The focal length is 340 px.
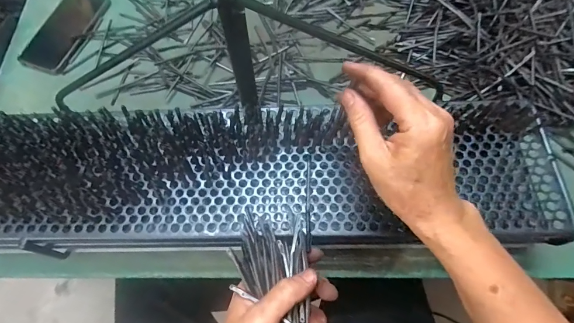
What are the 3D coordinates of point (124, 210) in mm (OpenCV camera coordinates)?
(-161, 48, 324)

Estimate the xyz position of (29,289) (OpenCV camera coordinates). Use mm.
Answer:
(-711, 354, 896)

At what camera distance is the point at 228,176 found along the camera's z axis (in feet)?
1.111

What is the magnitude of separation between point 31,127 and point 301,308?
32.7cm

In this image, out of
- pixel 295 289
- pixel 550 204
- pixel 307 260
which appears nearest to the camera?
pixel 295 289

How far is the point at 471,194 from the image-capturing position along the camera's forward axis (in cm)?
33.1

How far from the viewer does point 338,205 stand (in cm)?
32.8

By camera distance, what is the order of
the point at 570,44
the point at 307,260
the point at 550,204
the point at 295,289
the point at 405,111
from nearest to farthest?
the point at 405,111, the point at 295,289, the point at 307,260, the point at 550,204, the point at 570,44

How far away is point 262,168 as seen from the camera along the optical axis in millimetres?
341

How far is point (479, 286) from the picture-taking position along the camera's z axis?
24.3 centimetres

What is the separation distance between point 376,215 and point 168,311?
32.4 cm

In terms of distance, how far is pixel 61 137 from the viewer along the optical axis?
0.321m

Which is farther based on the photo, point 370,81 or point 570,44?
point 570,44

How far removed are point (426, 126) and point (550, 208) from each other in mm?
191

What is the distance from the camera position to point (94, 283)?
925 mm

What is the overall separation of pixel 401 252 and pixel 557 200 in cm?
15.3

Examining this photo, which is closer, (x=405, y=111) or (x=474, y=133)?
(x=405, y=111)

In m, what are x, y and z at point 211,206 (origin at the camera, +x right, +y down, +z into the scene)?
(-0.075, 0.045, 0.327)

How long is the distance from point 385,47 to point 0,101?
1.884 feet

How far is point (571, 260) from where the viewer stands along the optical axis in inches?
15.43

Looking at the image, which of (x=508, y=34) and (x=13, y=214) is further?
(x=508, y=34)

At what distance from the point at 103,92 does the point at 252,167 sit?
28.8 cm

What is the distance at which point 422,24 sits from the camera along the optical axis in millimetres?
507
